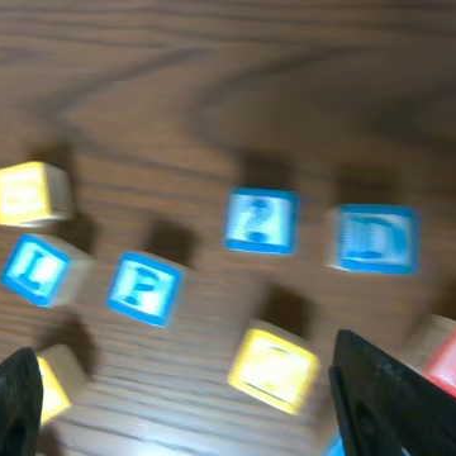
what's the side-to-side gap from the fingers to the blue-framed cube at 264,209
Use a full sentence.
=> I need to move sideways to line up with the blue-framed cube at 264,209, and the move is 4.2 centimeters right.
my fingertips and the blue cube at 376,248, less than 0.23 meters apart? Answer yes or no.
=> Yes.
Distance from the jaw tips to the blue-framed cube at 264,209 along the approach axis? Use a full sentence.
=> For the fingertips to be even with the blue-framed cube at 264,209, the arm must advance 10.9 centimeters.
